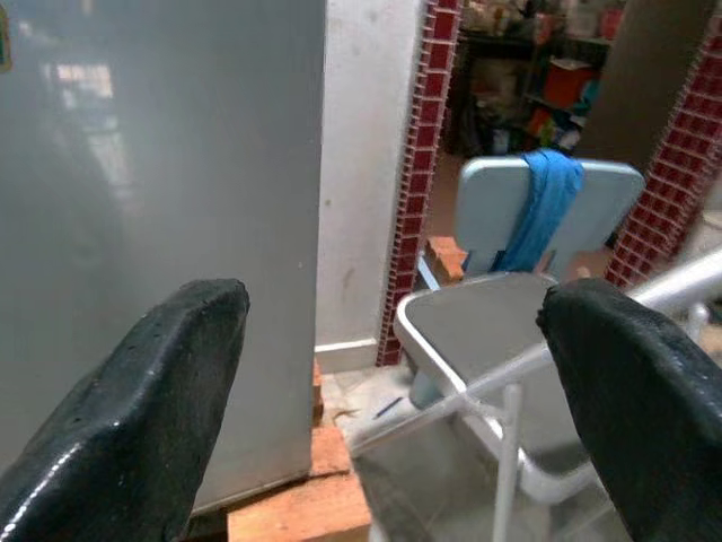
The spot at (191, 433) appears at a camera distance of 2.9 inches.
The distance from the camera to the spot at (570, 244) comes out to 35.5 inches.
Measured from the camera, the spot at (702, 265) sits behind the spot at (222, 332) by 11.5 inches.
